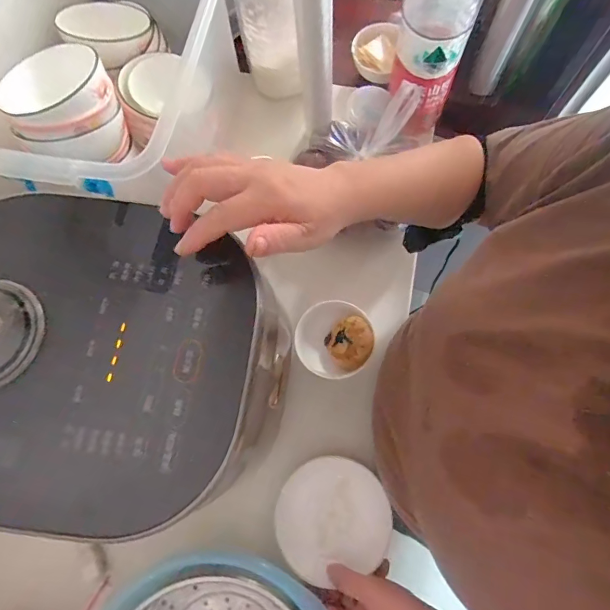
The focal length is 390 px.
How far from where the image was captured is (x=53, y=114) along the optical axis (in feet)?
1.31

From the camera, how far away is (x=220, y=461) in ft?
0.92

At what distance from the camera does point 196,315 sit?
30.4cm

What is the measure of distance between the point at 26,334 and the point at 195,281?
0.13 metres

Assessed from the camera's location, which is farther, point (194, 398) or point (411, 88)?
point (411, 88)

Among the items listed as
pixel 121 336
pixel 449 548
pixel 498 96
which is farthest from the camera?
pixel 498 96

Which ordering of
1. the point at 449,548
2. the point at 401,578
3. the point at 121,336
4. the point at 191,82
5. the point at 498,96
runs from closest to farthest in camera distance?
the point at 449,548, the point at 121,336, the point at 401,578, the point at 191,82, the point at 498,96

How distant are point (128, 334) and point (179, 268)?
2.48 inches

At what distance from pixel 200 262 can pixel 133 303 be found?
6.1 centimetres

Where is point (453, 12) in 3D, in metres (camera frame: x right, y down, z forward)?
(0.185, -0.365, 0.468)

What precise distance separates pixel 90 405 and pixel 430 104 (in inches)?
21.32

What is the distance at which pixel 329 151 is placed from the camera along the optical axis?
0.49 meters

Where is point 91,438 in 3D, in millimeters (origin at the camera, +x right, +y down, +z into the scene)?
(-150, 94, 283)

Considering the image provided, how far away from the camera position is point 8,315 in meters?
0.30

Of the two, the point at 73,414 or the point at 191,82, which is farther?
the point at 191,82

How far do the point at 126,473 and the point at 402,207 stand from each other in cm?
31.0

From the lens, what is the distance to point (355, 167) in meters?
0.32

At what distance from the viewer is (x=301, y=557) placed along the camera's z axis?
0.45 metres

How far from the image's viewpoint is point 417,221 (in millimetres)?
387

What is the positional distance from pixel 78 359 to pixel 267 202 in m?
0.18

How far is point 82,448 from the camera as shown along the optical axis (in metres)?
0.28

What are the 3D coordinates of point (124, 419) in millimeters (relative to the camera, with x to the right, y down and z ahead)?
(-129, 82, 285)
